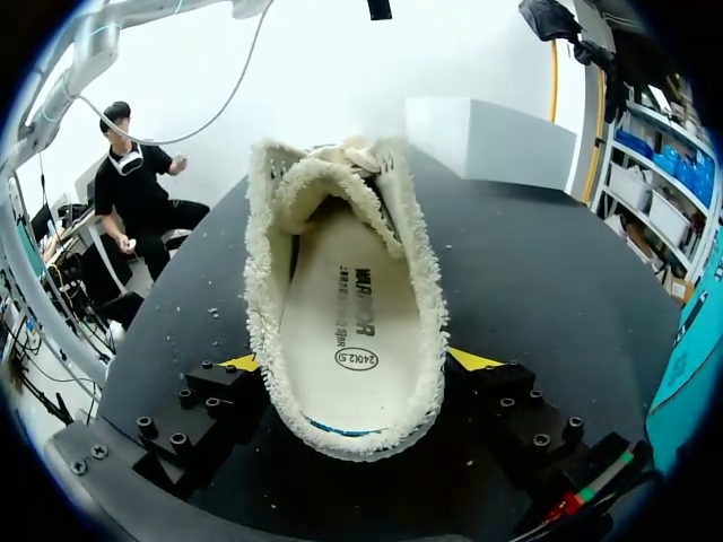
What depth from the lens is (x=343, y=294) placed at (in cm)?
12.0

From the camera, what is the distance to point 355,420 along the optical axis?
6.8 cm

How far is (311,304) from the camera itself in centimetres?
11.4

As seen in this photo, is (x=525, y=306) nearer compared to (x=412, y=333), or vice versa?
(x=412, y=333)

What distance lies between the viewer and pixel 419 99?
46.4 cm

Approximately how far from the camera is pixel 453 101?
318mm

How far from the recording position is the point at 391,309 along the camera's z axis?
0.369ft

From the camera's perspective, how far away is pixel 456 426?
89 millimetres

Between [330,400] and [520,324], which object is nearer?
[330,400]

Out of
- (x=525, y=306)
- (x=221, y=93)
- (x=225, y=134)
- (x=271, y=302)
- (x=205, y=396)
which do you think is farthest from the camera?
(x=225, y=134)

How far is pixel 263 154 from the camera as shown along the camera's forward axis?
0.094m

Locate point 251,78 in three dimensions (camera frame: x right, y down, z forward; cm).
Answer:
(-63.8, -108.6, 92.2)

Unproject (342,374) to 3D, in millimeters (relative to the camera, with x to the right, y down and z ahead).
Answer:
(-8, 40, 85)

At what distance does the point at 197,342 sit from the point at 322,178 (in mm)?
132

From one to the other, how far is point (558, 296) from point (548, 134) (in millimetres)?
363

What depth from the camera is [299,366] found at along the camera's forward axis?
0.281 ft

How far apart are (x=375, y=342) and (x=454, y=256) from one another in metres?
0.126

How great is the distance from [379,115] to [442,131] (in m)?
1.002

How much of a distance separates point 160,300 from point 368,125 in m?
1.384

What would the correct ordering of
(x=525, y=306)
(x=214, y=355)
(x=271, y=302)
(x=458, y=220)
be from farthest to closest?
(x=458, y=220) → (x=525, y=306) → (x=214, y=355) → (x=271, y=302)

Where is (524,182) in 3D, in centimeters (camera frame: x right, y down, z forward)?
(30.9, -16.6, 36.0)

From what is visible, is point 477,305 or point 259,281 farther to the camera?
point 477,305

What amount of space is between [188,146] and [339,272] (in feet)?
5.516
